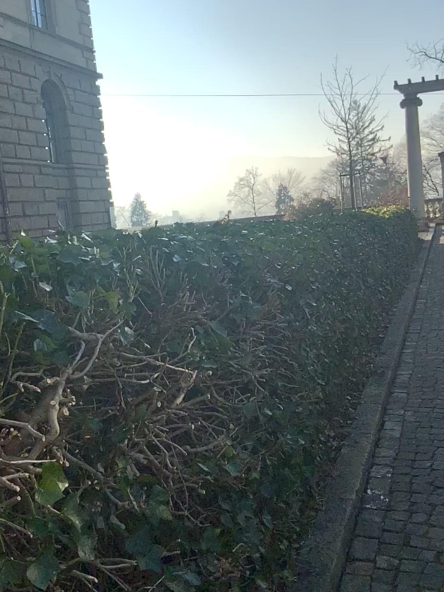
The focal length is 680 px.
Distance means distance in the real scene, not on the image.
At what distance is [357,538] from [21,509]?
7.18 feet

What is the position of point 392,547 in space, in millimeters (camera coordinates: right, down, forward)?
(749, 1105, 3077)

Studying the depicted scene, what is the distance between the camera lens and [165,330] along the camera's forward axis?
214cm

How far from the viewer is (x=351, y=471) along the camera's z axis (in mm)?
3902

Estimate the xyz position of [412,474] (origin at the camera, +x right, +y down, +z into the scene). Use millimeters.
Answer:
(1041, 977, 3833)

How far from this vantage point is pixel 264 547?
2.48 meters

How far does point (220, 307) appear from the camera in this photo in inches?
98.0

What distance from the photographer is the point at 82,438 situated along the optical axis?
61.5 inches

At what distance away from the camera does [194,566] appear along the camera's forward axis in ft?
6.19

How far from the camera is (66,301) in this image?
1.57 metres

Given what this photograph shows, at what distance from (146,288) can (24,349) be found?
2.63 feet

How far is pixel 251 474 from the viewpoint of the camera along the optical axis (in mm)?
2316

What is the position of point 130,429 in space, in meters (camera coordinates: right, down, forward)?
(-0.22, 0.32, 1.65)

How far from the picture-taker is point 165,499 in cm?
179
